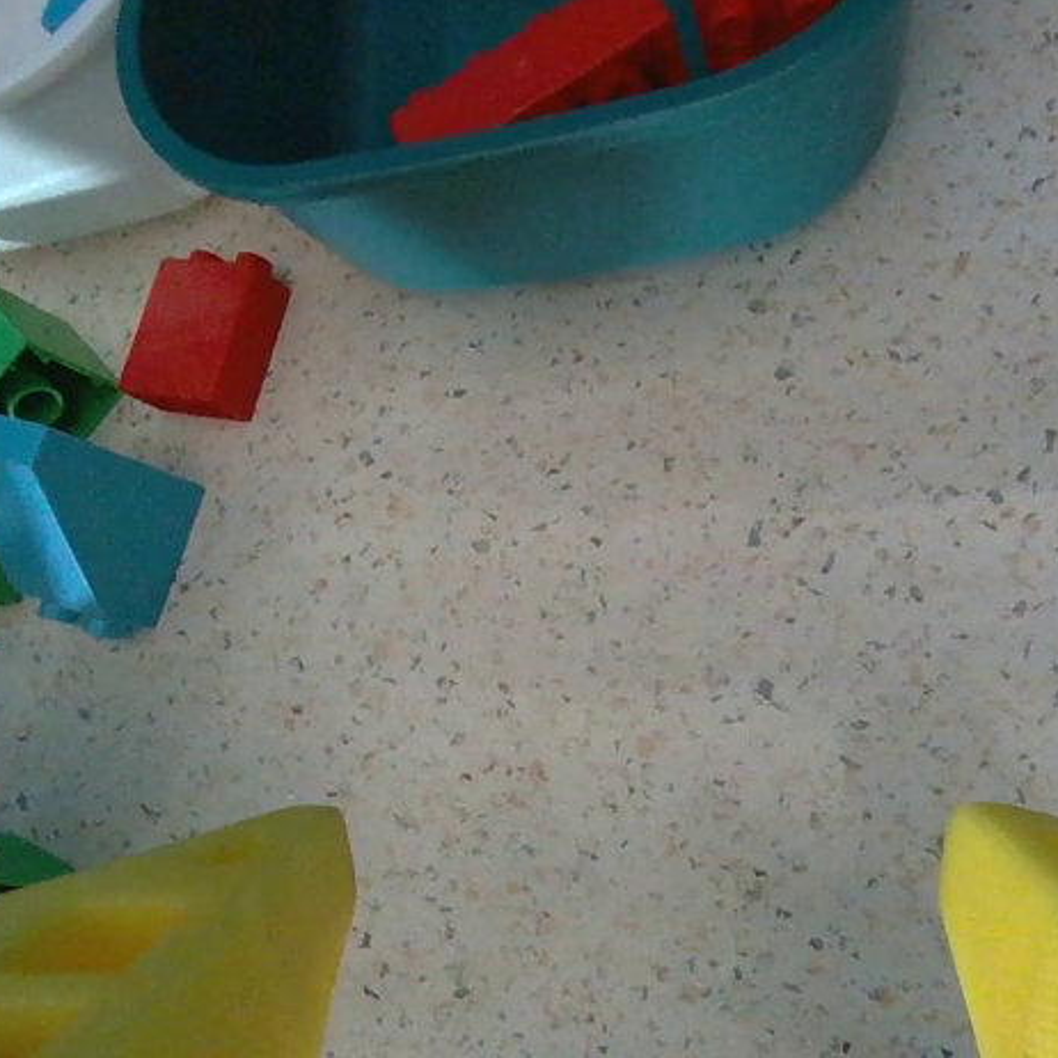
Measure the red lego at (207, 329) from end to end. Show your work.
True span: about 4.0 cm
Edges: (182, 410), (229, 262)
Span in pixels = sqrt((229 - 182)^2 + (410 - 262)^2) = 155 px
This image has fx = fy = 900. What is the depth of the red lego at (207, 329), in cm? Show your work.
Distance from the camera = focal length * true span / span in pixels = 900 * 4.0 / 155 = 23.2 cm
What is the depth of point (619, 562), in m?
0.195
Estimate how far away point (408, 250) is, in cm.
18.8
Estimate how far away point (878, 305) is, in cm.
19.3
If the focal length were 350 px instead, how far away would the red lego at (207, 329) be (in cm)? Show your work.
Distance from the camera = focal length * true span / span in pixels = 350 * 4.0 / 155 = 9.0 cm
